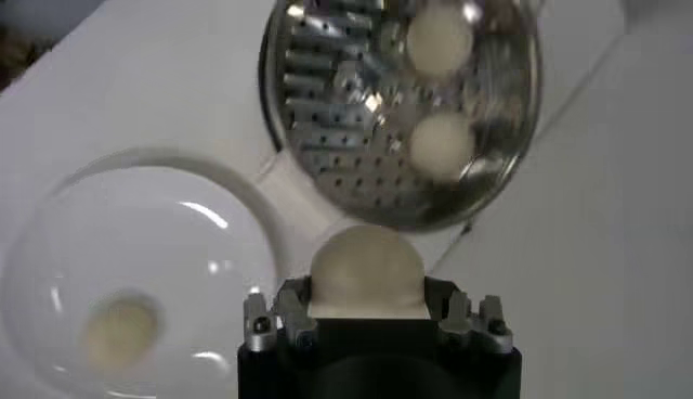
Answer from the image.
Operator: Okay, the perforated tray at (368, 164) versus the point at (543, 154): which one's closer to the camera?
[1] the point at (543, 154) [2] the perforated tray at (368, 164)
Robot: 2
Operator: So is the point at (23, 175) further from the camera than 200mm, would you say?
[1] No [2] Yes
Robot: 2
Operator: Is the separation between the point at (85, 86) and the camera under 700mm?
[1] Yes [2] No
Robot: 1
